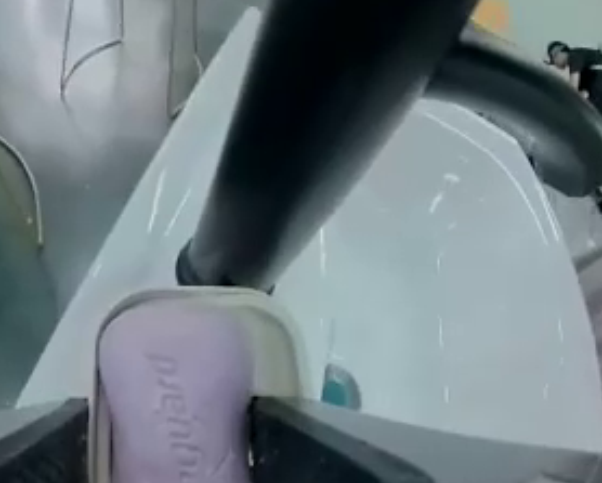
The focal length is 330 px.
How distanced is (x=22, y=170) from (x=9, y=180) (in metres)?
0.046

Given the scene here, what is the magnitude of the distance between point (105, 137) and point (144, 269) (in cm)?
81.1

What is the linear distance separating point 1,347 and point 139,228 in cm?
54.1

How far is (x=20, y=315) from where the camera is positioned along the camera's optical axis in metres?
0.436

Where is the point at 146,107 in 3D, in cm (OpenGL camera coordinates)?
(-44.9, 42.6, -87.9)

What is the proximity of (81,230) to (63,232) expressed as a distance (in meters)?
0.039

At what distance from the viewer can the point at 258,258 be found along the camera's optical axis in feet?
0.384

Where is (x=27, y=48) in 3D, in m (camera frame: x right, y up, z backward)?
(-0.926, 0.744, -0.791)

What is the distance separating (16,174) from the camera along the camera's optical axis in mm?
554

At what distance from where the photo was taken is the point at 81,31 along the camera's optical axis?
0.967 m

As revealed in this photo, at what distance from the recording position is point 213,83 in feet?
0.746

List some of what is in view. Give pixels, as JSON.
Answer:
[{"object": "shiny white sink", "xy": [445, 280]}, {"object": "small cream dish", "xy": [276, 330]}]

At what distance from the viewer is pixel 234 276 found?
125 mm

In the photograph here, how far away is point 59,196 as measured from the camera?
591 mm

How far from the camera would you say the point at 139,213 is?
0.145 metres
